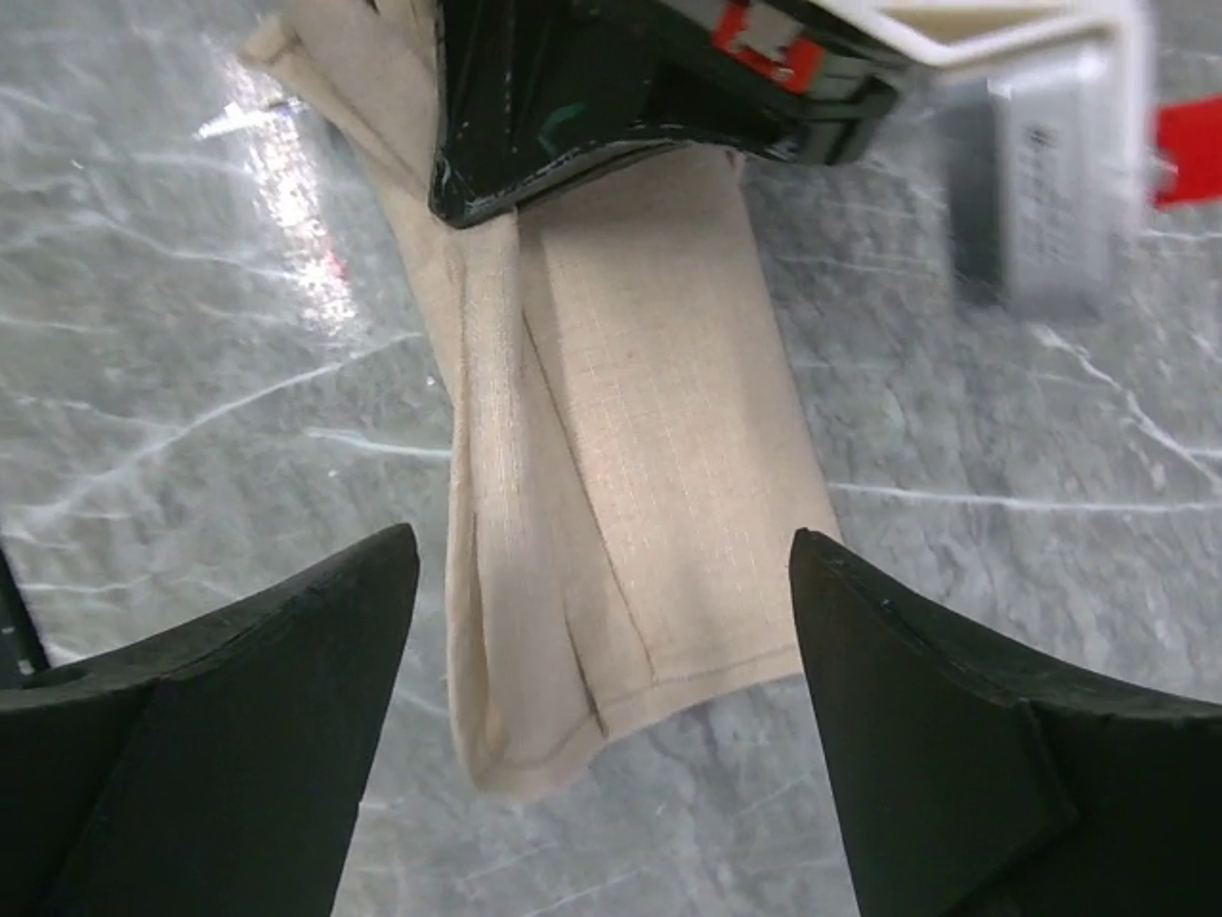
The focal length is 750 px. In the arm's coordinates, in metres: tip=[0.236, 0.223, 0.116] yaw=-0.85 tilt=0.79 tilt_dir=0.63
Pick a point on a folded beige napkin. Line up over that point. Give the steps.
Folded beige napkin: pixel (650, 421)
Where the gripper would land: (586, 483)
Error right in the image ≈ 0.022 m
Error up in the image ≈ 0.021 m
Image right, in the arm's axes = (cos(yaw), sin(yaw)) = (cos(-0.85), sin(-0.85)) = (0.660, -0.751)
Image up, in the arm's axes = (-sin(yaw), cos(yaw)) = (0.751, 0.660)
Move = error right × image right + error up × image up = 0.022 × (0.660, -0.751) + 0.021 × (0.751, 0.660) = (0.030, -0.003) m
Target = tip + move = (0.236, 0.223) + (0.030, -0.003) = (0.266, 0.220) m
Length of the move = √(0.030² + (-0.003)²) = 0.030 m
Already lined up (within 0.02 m)? 0.030 ≥ 0.02, so no
